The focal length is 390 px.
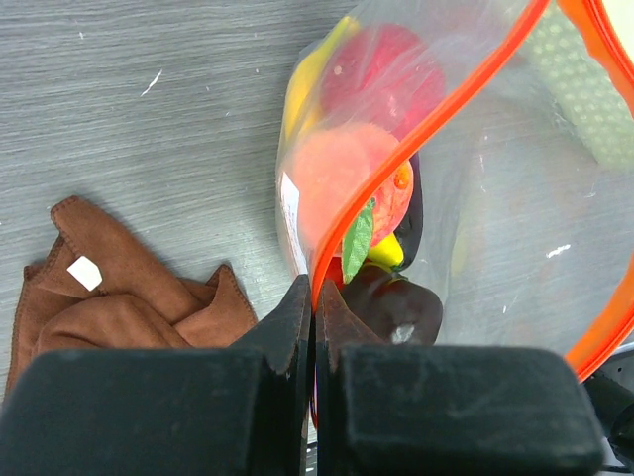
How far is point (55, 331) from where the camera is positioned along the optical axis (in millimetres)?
292

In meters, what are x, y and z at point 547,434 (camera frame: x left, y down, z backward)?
(-0.018, 0.015, -0.030)

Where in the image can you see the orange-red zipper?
[436, 119]

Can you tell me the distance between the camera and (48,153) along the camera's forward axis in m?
0.295

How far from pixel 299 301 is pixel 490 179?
1.140 ft

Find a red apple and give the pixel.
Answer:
[381,74]

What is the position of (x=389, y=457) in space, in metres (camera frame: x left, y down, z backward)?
(-0.006, 0.017, -0.029)

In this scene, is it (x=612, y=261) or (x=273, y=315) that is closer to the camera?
(x=273, y=315)

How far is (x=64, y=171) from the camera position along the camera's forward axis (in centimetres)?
30.1

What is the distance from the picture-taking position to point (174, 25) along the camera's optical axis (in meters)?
0.297

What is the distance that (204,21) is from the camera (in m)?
0.301

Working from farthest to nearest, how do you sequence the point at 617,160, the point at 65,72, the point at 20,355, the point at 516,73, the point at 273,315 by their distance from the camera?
the point at 617,160 > the point at 516,73 > the point at 20,355 > the point at 65,72 > the point at 273,315

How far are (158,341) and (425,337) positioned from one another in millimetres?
210

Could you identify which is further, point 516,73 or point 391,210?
point 516,73

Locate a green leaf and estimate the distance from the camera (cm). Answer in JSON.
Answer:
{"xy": [355, 244], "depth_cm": 19.3}

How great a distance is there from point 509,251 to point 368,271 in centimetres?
26.3

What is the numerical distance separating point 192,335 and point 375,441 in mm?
318

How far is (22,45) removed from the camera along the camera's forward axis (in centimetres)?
27.6

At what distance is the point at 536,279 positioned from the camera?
445 mm

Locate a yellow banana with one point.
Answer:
(297, 95)

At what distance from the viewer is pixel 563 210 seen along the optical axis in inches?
17.00
